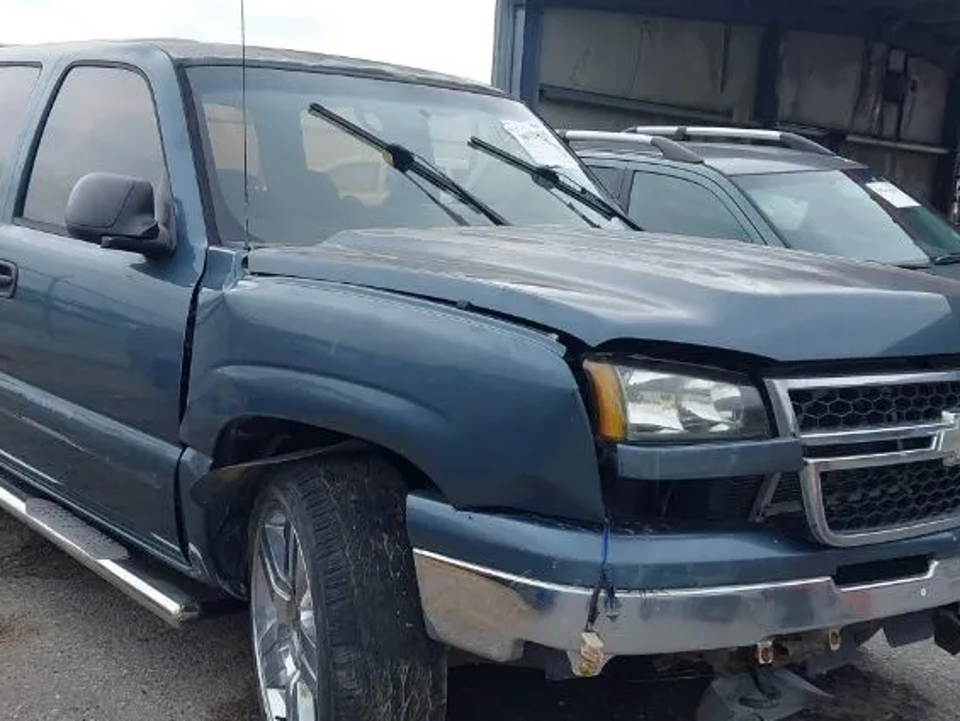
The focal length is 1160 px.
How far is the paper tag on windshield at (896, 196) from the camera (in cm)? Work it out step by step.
Opposite edges: (865, 184), (921, 205)
Physical size: about 33.6 cm
Size in pixels = sqrt((921 - 865)^2 + (205 - 184)^2) = 60 px
Depth = focal length * physical size / size in pixels = 1160 * 33.6 / 60 = 649.6 cm
